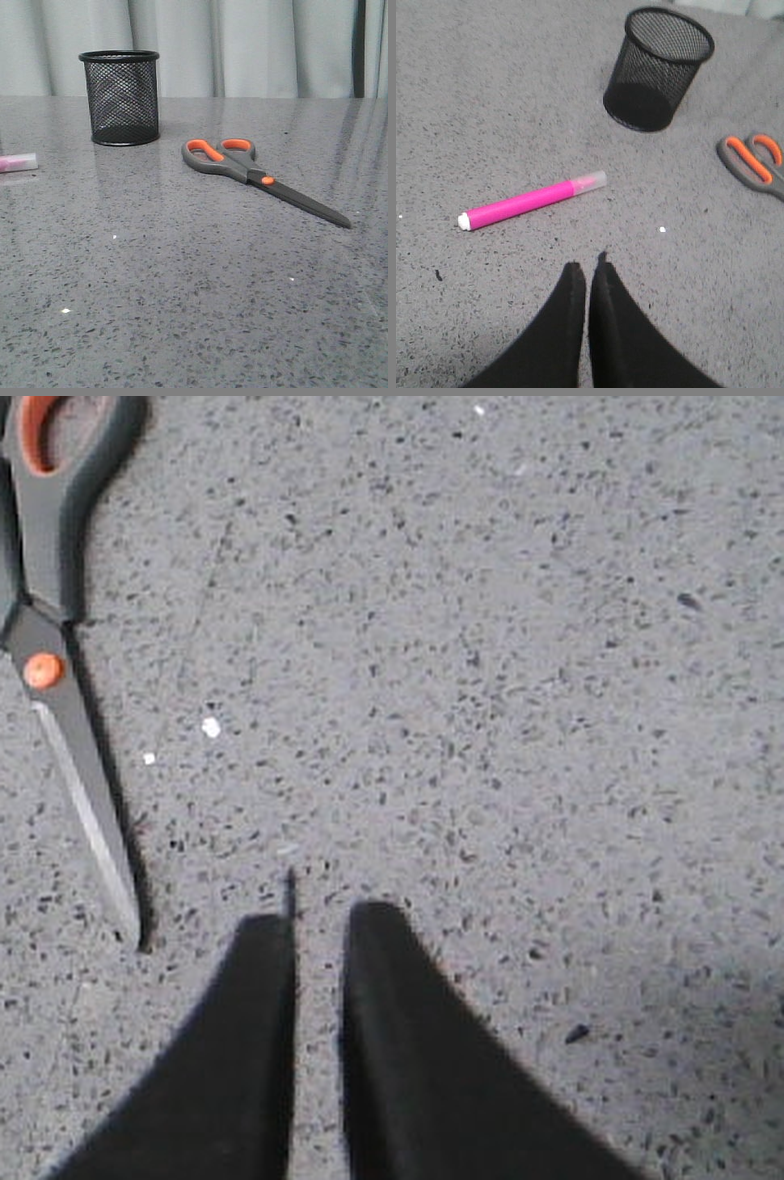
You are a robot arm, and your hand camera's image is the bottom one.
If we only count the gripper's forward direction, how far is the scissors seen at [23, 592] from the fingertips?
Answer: Approx. 0.20 m.
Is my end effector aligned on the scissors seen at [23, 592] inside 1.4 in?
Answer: no
